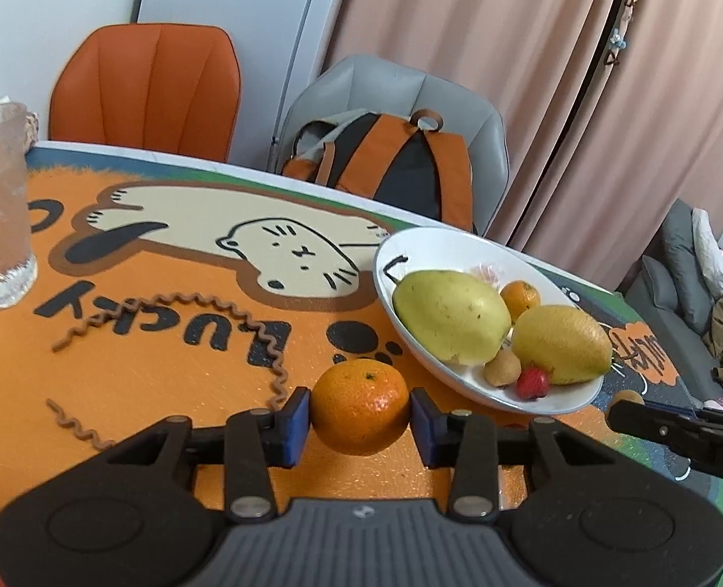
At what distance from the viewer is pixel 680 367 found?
122.5cm

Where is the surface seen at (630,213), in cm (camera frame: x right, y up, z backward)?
(133.2, 41.1, -150.7)

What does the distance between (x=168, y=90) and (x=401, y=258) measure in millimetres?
832

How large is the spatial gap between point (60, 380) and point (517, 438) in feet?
0.733

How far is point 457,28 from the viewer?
1113 mm

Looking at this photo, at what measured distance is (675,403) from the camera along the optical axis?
0.324m

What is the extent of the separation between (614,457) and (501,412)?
0.185 meters

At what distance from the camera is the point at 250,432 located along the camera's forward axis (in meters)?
0.088

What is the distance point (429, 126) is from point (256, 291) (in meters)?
0.569

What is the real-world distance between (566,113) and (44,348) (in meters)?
1.649

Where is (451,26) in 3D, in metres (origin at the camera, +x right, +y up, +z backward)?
(0.330, 0.987, -1.114)

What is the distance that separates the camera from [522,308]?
0.303 metres

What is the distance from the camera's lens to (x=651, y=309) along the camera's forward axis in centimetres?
151.6

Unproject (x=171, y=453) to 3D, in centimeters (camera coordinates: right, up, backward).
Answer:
(-4.5, -3.7, -7.5)

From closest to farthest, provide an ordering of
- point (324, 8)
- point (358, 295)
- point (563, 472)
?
point (563, 472) < point (358, 295) < point (324, 8)

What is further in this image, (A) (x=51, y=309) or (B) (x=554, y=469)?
(A) (x=51, y=309)

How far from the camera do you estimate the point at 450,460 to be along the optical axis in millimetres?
99

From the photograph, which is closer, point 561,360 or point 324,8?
point 561,360

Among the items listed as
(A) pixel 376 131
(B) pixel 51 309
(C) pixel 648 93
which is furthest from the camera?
(C) pixel 648 93

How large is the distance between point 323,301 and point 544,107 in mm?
1423

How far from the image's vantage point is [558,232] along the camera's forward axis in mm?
1587

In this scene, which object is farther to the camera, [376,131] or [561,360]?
[376,131]

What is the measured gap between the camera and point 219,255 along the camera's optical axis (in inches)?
11.33
